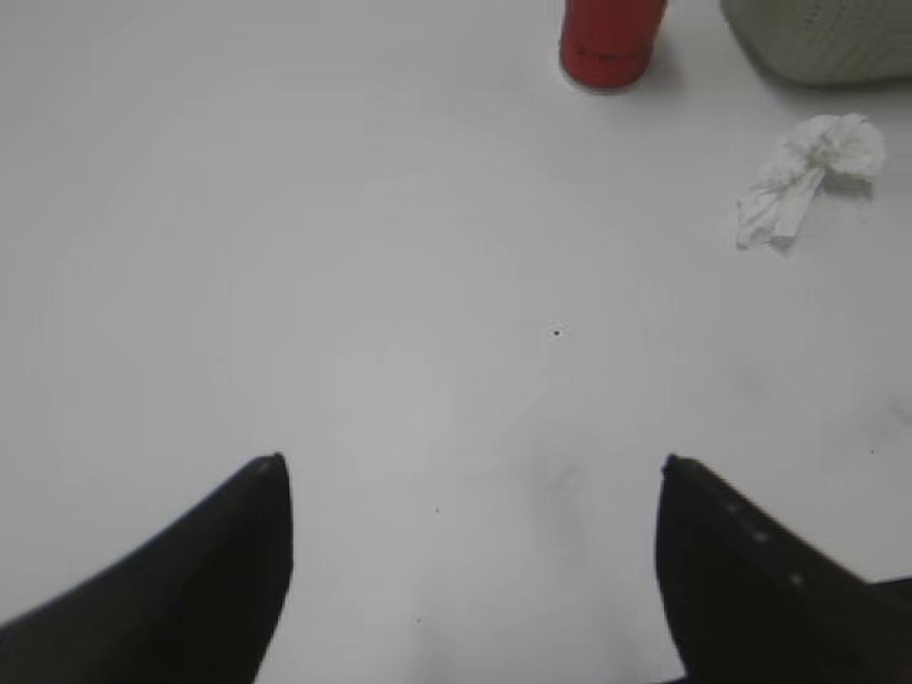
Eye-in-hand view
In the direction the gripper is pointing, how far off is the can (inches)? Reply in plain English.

In the pointing direction, the distance still to close between the jaws and the can is 13.0 in.

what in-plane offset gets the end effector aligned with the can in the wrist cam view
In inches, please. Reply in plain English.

Lining the jaws up with the can requires a translation of 3.3 in right and 3.0 in up.

